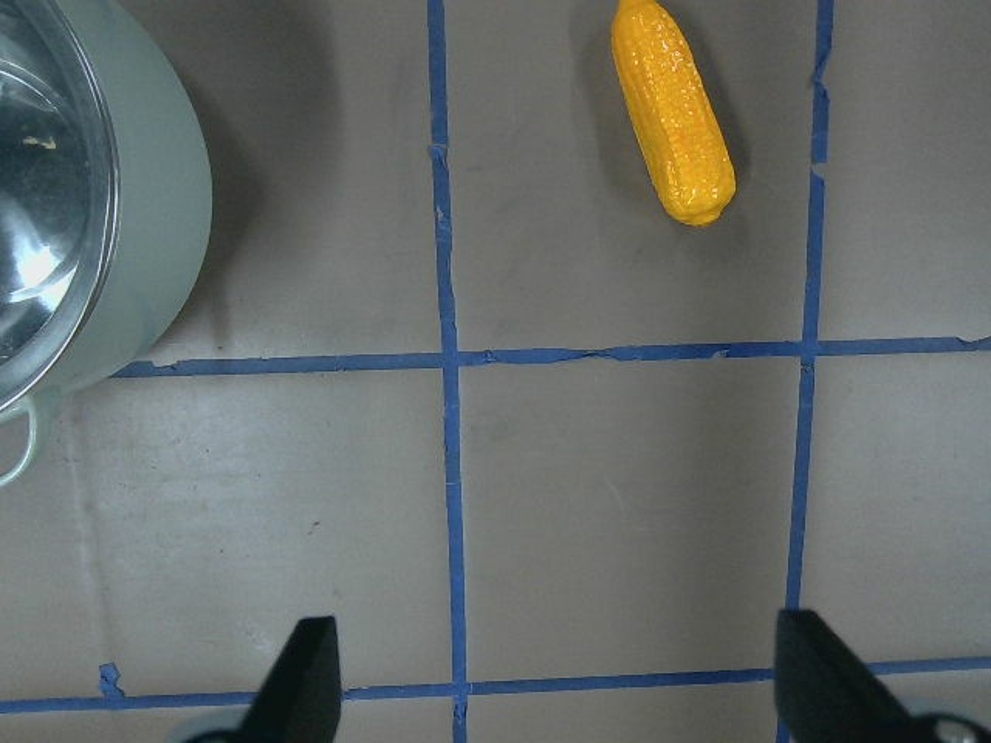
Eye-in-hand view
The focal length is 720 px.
**Question:** Lateral offset direction of the corn seen at 683,146 relative to the TCP: left or right?
[A] left [B] right
**Answer:** B

**Question:** Checking: how far is the corn seen at 683,146 from my camera right now?
[A] 7.2 in [B] 16.0 in [C] 4.8 in [D] 10.7 in
**Answer:** B

**Question:** up/down in my cam frame to face the corn seen at 683,146
[A] up [B] down
**Answer:** A

